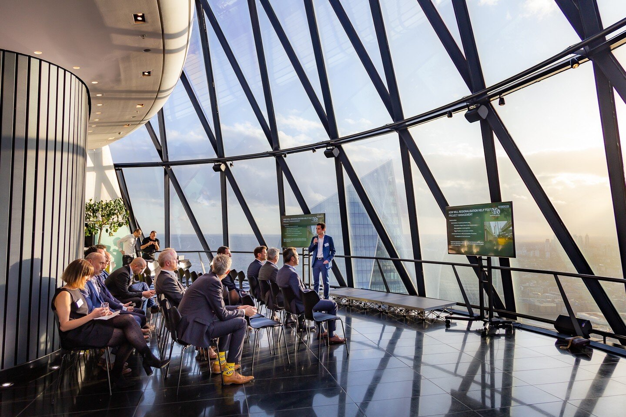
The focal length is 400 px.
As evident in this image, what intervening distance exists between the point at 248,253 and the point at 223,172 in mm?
2463

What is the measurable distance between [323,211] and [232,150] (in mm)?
3269

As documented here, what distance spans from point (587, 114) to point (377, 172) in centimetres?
404

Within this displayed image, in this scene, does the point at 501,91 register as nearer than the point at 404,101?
Yes

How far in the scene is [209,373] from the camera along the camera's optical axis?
407cm

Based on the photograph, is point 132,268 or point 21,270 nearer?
point 21,270

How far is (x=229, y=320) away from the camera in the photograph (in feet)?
12.6

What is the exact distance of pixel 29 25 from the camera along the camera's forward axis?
380 cm

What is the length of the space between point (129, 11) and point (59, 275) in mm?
3031

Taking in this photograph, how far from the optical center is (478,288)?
21.4ft

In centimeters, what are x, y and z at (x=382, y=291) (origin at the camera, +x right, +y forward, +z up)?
(144, 834, -171)

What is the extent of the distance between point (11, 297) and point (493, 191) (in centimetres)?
627

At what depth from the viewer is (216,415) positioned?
308 cm

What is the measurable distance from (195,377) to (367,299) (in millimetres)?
3573

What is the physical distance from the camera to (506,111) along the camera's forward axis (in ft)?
19.0

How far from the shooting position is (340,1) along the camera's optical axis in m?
7.65

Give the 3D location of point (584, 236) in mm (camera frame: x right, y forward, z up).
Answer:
(3416, 5062, -356)

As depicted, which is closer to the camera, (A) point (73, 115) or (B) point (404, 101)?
(A) point (73, 115)

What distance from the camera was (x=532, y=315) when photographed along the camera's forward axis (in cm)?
590

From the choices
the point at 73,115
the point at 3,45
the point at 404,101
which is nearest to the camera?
the point at 3,45

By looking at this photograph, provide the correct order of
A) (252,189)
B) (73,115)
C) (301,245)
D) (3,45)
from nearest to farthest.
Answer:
1. (3,45)
2. (73,115)
3. (301,245)
4. (252,189)

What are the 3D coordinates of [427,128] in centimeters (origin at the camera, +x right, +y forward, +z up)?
(203, 715, 142)

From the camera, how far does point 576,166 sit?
199 inches
